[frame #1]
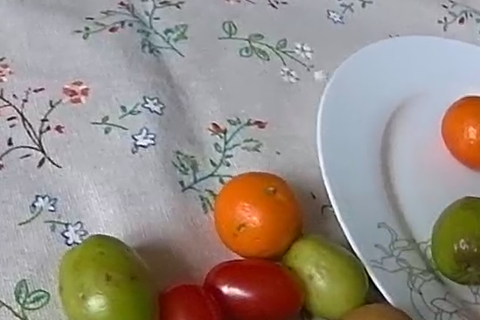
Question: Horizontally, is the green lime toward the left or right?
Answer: Right

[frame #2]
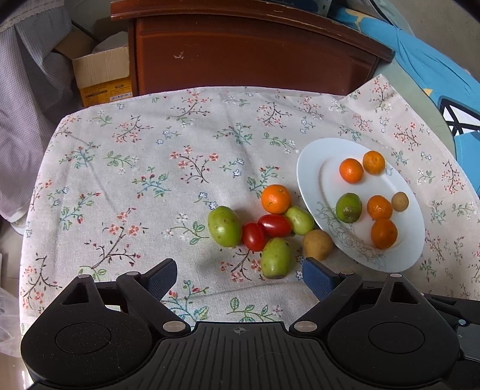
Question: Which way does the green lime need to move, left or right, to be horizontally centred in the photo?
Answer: Left

